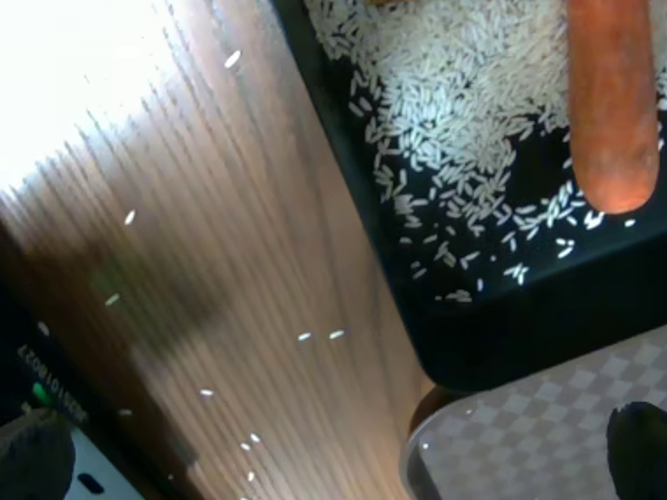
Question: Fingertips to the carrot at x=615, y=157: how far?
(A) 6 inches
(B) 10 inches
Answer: (A) 6 inches

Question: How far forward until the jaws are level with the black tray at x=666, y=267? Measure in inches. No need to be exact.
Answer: 6 inches.

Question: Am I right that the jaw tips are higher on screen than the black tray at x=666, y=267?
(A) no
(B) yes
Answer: (A) no

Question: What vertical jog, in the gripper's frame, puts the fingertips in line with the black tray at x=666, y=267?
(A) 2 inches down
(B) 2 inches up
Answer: (A) 2 inches down

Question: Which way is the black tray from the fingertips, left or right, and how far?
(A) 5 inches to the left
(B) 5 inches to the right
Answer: (B) 5 inches to the right

